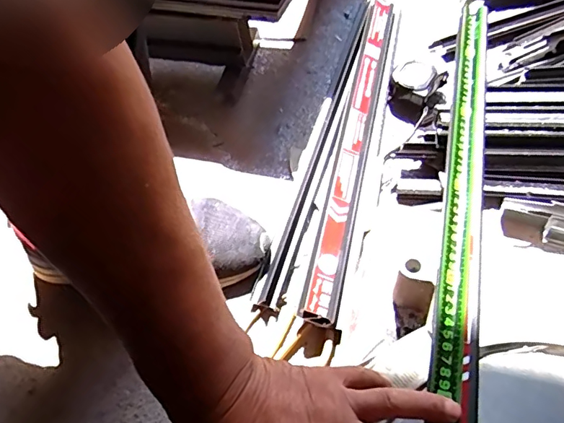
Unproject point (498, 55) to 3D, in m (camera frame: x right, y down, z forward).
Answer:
(0.336, -0.243, 0.721)

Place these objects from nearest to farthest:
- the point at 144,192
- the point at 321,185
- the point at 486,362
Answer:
1. the point at 144,192
2. the point at 486,362
3. the point at 321,185

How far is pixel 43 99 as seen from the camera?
24.4cm

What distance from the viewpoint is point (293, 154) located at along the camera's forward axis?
65.8 centimetres

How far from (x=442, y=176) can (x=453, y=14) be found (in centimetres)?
39.9

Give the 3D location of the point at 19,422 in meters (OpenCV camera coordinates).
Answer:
(-0.263, 0.213, 0.509)

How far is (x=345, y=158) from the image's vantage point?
1.969 feet

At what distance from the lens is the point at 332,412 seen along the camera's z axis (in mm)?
313

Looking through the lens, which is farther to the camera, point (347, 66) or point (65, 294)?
point (347, 66)

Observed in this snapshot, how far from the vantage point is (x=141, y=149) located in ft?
0.824

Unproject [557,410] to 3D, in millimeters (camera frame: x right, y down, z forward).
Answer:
(208, 149, 350)

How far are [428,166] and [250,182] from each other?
0.768 ft

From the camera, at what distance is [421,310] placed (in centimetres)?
47.7

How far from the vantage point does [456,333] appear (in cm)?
37.0

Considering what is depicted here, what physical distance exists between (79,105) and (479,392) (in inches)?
13.37

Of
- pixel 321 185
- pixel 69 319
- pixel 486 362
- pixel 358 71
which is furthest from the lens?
pixel 358 71

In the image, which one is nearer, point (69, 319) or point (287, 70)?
point (69, 319)

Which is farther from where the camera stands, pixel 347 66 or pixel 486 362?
pixel 347 66

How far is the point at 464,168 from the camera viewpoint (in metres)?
0.465

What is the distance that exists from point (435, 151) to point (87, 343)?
1.499ft

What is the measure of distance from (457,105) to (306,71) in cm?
31.3

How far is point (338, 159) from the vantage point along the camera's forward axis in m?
0.594

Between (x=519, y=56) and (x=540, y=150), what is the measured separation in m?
0.221
